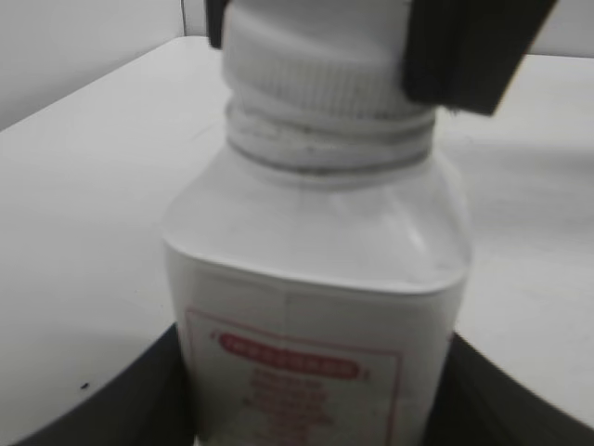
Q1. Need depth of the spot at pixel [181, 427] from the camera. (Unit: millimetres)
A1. Estimated at 81 millimetres.

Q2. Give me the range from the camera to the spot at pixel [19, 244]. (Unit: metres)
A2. Looks like 0.244 metres.

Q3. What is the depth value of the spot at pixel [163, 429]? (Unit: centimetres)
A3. 7.3 centimetres from the camera.

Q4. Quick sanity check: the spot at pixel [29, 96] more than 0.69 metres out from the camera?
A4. no

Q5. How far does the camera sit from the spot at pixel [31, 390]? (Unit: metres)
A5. The camera is 0.176 metres from the spot at pixel [31, 390].

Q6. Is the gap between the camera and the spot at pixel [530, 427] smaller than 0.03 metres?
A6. no

